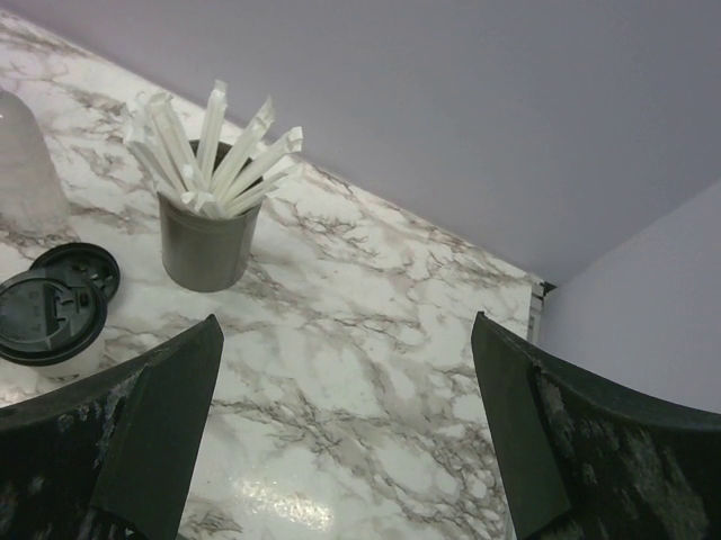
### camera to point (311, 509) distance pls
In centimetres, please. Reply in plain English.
The depth of point (311, 509) is 47.3 centimetres.

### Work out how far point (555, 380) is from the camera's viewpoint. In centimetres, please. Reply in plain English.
From the lens, point (555, 380) is about 8.9 centimetres away.

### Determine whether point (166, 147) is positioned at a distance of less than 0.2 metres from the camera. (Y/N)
N

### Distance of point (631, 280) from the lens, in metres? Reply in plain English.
The camera sees point (631, 280) at a depth of 0.600 metres.

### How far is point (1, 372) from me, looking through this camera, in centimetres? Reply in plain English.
Looking through the camera, point (1, 372) is about 43.9 centimetres away.

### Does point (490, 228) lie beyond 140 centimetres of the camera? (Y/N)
N

